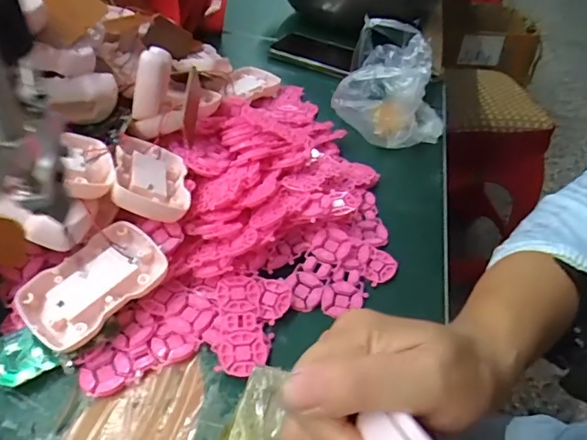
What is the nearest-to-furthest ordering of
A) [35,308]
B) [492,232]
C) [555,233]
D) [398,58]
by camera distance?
[555,233], [35,308], [398,58], [492,232]

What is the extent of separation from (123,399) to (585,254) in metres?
0.29

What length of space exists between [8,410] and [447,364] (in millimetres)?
264

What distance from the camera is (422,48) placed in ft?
1.83

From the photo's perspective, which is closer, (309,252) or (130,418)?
(130,418)

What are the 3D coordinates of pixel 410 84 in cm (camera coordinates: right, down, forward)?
(11.7, -13.5, 50.2)

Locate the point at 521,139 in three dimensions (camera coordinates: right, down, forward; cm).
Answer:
(50.3, -17.8, 110.3)

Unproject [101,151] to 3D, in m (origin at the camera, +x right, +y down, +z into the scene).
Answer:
(-0.136, -0.049, 0.366)

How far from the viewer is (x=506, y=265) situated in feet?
0.97

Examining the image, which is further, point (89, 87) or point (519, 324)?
point (89, 87)

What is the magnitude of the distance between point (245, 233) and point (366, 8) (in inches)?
18.23

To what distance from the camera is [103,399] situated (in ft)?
1.05

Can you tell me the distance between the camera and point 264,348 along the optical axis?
0.34m

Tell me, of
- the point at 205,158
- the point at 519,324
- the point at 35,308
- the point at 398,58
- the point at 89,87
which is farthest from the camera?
the point at 398,58

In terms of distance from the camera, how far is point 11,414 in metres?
0.31

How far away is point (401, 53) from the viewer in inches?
22.87

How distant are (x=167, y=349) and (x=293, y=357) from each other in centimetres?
8.5

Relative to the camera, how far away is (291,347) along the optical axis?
0.36 meters

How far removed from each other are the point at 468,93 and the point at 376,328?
1.00m

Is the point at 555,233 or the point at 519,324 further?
the point at 555,233

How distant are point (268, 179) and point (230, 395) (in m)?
0.17

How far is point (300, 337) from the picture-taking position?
362 millimetres

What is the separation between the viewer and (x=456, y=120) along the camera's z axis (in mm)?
1044
